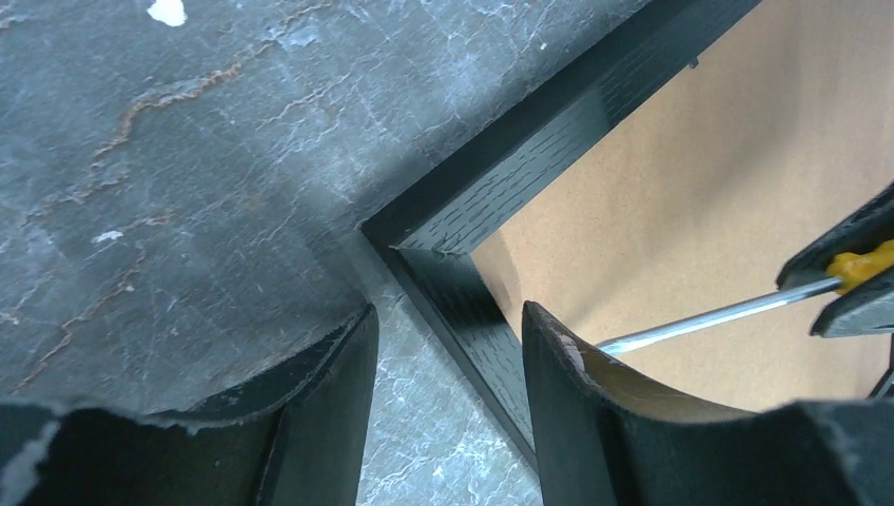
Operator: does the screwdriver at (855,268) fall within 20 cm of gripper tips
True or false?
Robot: true
